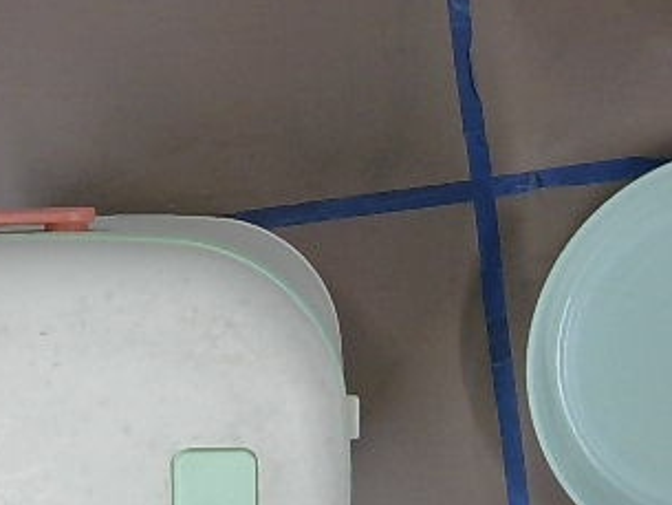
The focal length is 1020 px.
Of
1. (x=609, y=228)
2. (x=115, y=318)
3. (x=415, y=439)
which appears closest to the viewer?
(x=115, y=318)

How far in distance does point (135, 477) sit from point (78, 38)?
0.802 ft

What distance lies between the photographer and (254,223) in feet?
1.579

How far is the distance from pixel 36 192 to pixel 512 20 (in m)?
0.236

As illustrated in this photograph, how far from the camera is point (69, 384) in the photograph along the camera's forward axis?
0.304m

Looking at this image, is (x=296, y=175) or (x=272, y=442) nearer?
(x=272, y=442)

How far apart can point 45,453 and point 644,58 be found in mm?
317

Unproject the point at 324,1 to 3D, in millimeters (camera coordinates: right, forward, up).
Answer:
(-5, 468, 116)

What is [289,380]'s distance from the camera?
30.9 centimetres

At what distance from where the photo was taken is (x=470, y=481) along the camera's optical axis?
0.492m

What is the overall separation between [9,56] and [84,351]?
224 millimetres

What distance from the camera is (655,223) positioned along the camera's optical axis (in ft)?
1.517

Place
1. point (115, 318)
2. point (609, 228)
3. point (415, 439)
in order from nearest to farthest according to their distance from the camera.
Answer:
point (115, 318) → point (609, 228) → point (415, 439)

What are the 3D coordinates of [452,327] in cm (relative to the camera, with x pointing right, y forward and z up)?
(5.5, 48.4, -3.6)

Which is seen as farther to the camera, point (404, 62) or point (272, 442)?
point (404, 62)

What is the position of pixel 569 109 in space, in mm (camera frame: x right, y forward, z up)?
(108, 470, 66)

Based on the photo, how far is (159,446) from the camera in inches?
12.02

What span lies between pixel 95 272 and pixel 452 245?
214mm

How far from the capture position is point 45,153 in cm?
48.1

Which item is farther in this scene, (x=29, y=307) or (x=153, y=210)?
(x=153, y=210)

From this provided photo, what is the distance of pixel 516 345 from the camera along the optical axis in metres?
0.483

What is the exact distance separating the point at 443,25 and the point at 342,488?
23.7 centimetres

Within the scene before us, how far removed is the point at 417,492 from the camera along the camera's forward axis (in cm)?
49.4
